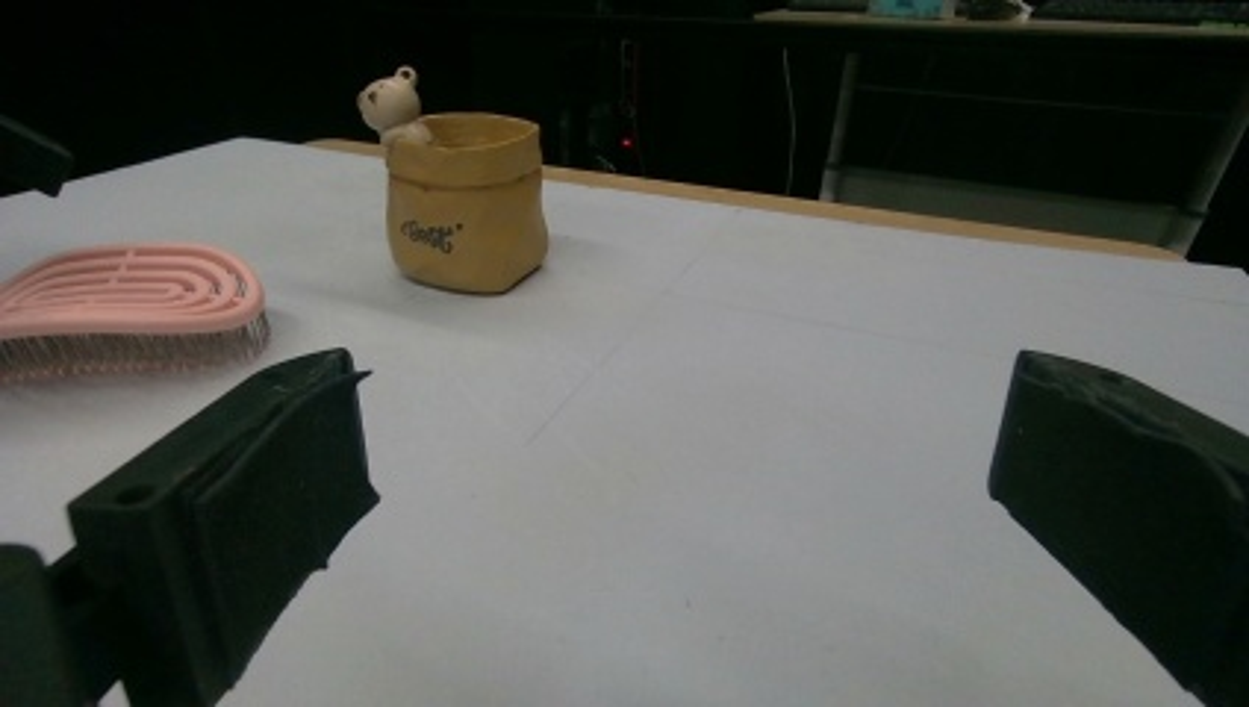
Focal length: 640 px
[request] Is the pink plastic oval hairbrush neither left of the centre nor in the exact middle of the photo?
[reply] No.
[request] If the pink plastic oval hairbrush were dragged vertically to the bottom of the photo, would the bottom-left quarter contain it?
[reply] Yes.
